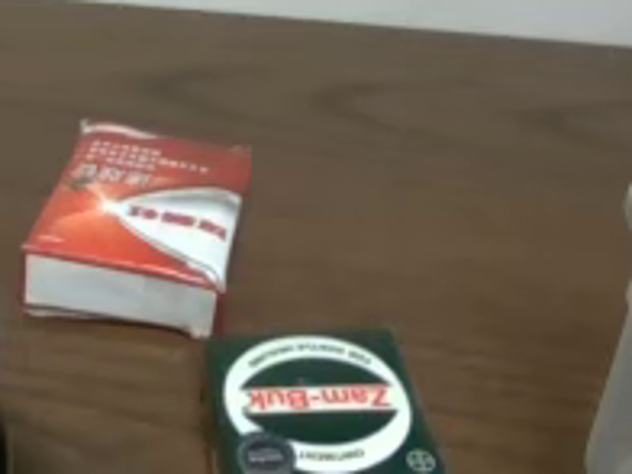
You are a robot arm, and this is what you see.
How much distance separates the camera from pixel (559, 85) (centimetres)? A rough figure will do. It's roughly 58 centimetres from the lens.
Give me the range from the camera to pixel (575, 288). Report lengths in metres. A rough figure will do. I'd estimate 0.43 metres.
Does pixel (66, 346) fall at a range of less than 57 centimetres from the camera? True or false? true
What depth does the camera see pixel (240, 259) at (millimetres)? Pixel (240, 259) sits about 412 millimetres away.
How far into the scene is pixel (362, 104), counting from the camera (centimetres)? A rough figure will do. The depth is 54 centimetres.
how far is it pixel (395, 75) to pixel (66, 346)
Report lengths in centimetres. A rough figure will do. It's about 27 centimetres.
